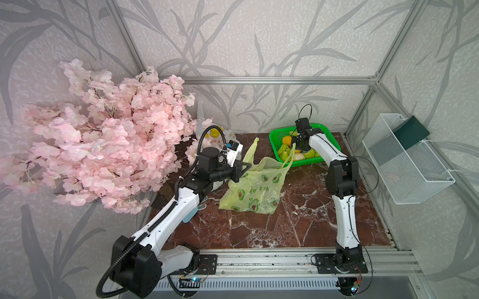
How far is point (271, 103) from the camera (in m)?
1.10
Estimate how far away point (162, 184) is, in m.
0.72
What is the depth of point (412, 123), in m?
0.73
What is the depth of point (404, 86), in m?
0.82
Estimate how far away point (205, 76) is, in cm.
96.2
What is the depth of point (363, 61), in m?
0.91
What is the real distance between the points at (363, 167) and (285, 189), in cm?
53.1
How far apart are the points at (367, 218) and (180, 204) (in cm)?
85.0
